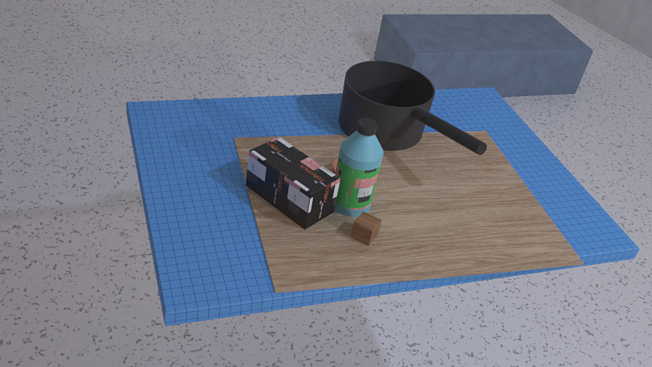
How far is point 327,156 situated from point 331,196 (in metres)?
0.168

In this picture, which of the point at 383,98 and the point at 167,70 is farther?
the point at 167,70

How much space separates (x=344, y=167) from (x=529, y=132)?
20.62 inches

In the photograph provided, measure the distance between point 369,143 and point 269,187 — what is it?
17.5cm

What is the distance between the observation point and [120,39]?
109.79 inches

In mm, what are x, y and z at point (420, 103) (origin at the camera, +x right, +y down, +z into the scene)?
(184, -155, 1373)

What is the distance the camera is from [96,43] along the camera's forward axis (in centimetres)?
273.9

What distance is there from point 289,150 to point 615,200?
1.669 metres

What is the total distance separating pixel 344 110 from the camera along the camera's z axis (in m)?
1.309

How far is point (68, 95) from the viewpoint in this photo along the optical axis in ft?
7.968

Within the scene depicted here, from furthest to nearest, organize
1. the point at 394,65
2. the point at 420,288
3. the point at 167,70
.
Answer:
the point at 167,70
the point at 394,65
the point at 420,288

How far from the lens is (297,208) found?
1087 millimetres

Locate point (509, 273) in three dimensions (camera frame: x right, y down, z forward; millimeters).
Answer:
(291, 142, 1116)

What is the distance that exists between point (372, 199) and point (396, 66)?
0.327m

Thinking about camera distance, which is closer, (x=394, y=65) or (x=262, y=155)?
(x=262, y=155)

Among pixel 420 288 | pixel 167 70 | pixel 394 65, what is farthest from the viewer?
pixel 167 70

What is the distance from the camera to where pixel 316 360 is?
1700 mm

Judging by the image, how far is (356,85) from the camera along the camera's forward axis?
54.33 inches

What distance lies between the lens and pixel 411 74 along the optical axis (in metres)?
1.369

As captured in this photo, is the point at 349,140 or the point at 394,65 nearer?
the point at 349,140

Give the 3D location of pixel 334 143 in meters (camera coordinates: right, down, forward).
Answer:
(0.015, -0.074, 1.295)

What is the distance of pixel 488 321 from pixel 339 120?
0.836m

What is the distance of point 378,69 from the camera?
137.9 cm
